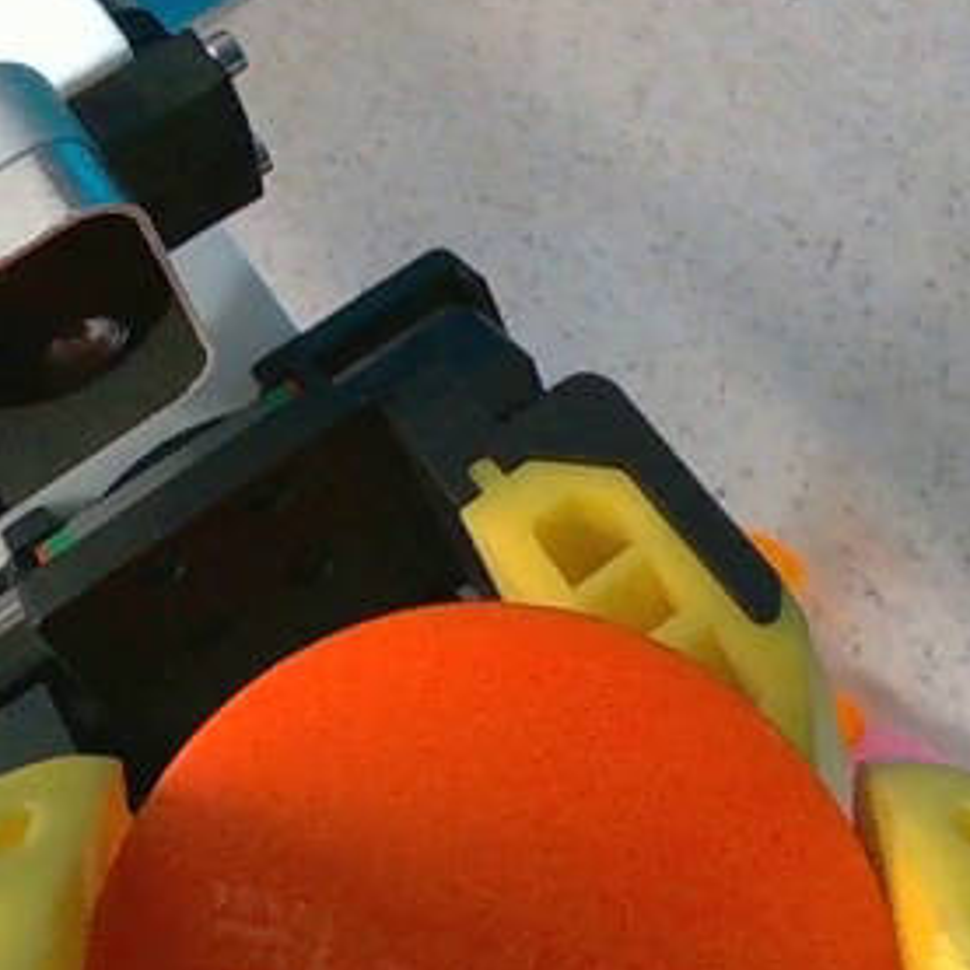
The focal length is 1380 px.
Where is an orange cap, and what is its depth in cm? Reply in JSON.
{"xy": [485, 884], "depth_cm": 7.7}
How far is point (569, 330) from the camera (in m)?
0.532
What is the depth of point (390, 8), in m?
0.674
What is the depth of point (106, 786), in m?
0.086
